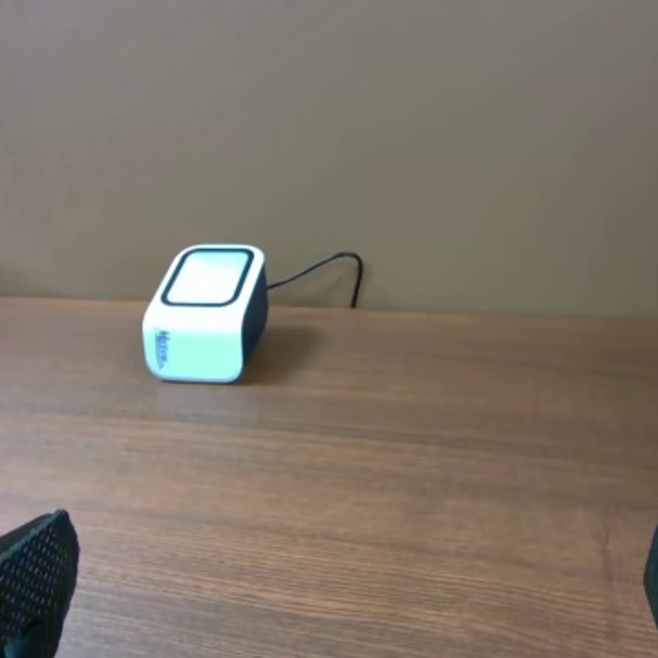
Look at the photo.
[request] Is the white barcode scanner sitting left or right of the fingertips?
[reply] The white barcode scanner? left.
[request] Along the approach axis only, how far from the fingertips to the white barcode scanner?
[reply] About 38.6 centimeters, forward only.
